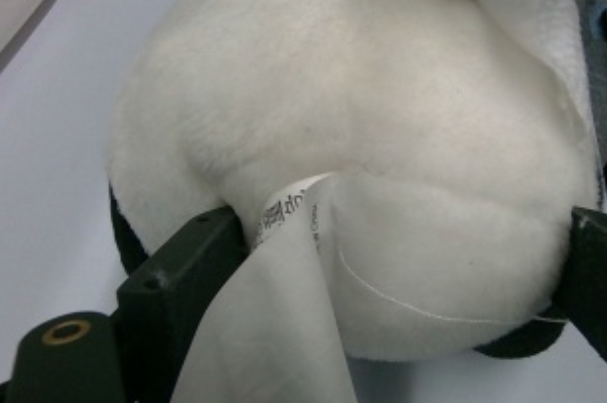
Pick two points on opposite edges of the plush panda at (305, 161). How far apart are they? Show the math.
Real span: about 11.4 cm
Edges: (109, 161), (596, 161)
Span in pixels = 596 - 109 = 487 px
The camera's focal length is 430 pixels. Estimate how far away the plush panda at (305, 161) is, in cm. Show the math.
Distance = focal length * real span / span in pixels = 430 * 11.4 / 487 = 10.1 cm
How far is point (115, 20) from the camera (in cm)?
25.1
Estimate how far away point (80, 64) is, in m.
0.234
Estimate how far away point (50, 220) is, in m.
0.193
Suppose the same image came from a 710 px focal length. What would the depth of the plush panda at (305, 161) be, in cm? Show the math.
Distance = focal length * real span / span in pixels = 710 * 11.4 / 487 = 16.6 cm
